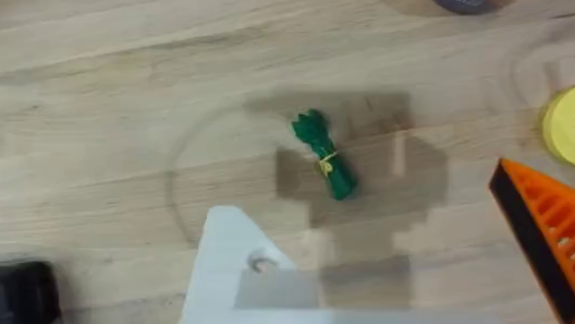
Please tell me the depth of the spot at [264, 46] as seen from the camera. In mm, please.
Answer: About 462 millimetres.
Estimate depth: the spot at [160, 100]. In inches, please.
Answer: Estimated at 18.4 inches.
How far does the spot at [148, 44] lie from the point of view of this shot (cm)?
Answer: Looks like 47.1 centimetres.
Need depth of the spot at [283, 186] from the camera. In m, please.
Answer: Its depth is about 0.449 metres.
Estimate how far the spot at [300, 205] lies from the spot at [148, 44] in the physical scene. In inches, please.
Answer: They're about 10.0 inches apart.
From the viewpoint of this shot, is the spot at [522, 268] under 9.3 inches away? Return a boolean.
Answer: False
